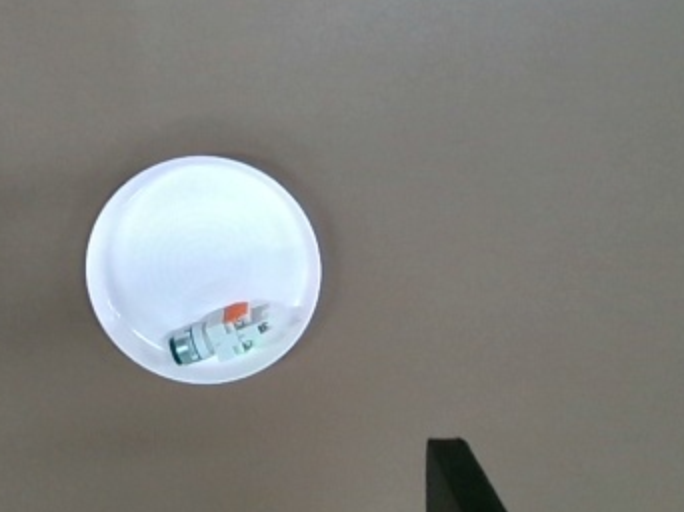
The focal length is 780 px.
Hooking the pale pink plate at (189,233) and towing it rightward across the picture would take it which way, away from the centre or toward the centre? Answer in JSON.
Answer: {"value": "toward the centre"}
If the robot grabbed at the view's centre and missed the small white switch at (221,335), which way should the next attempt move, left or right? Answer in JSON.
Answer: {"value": "left"}
